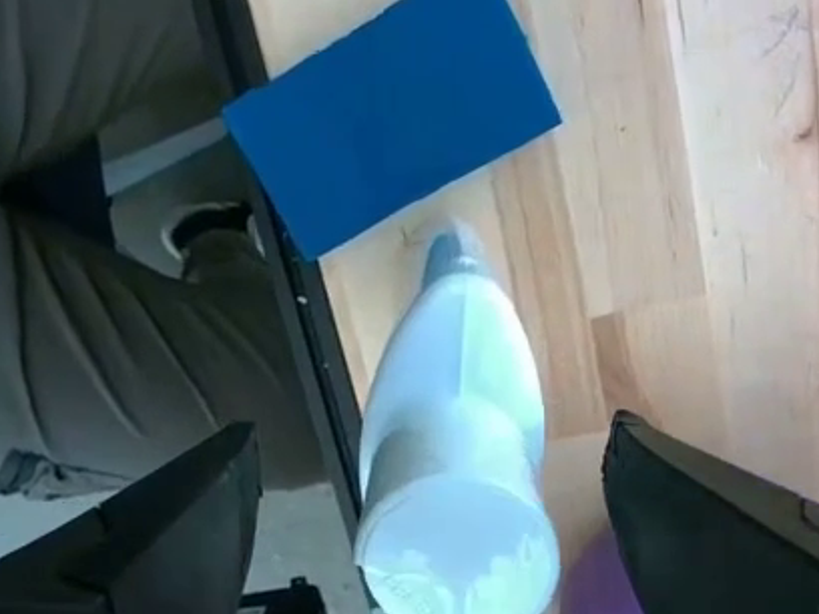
**Question:** In image coordinates where y increases downward, which object has the bigger y value: the white-topped bottle at (456, 454) or the blue sponge?
[A] the blue sponge
[B] the white-topped bottle
**Answer:** B

**Question:** If the image is read out row by row starting from the top, is the blue sponge reached before the white-topped bottle at (456, 454)?
[A] no
[B] yes
**Answer:** B

**Question:** Moving straight at a fixed speed, which of the blue sponge or the white-topped bottle at (456, 454) would take the camera more seconds to touch?
[A] the white-topped bottle
[B] the blue sponge
**Answer:** B

